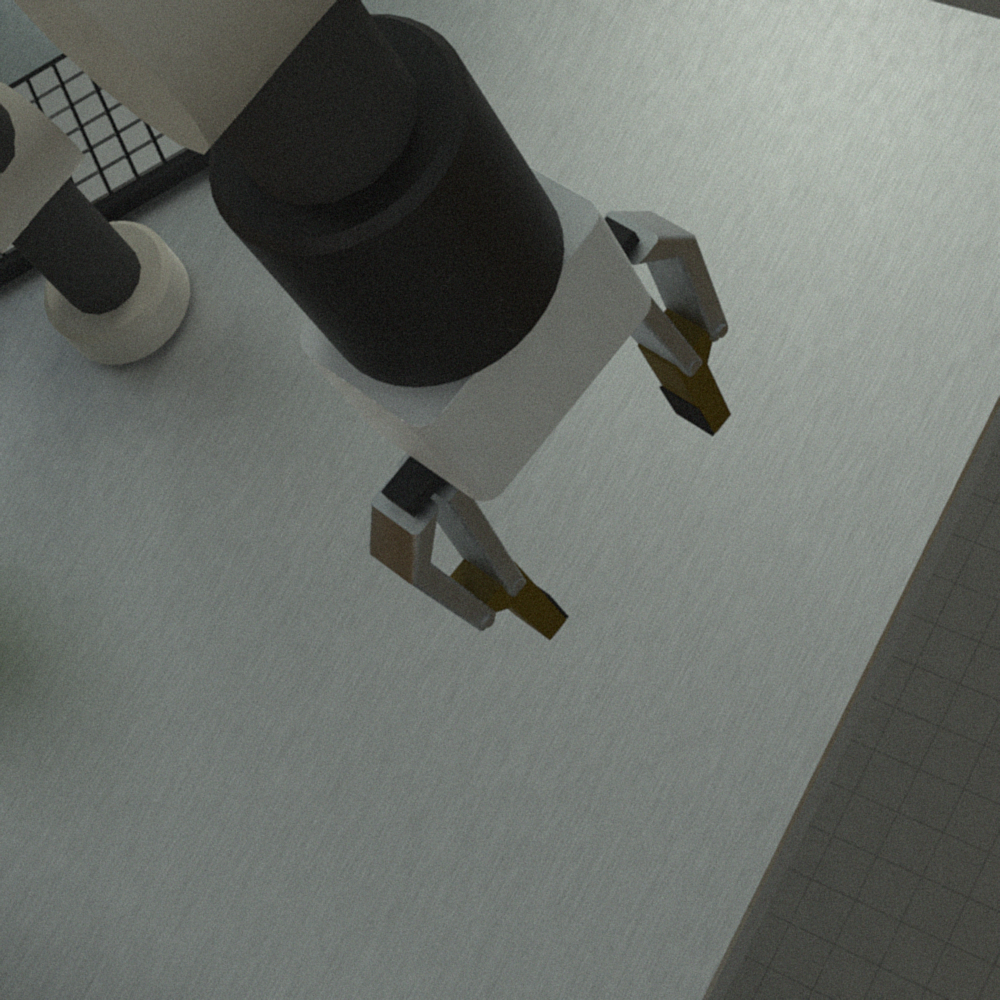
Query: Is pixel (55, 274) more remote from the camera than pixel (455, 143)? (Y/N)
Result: Y.
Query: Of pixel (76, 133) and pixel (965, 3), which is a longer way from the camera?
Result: Pixel (965, 3).
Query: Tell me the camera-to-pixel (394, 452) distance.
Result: 1.19 m.
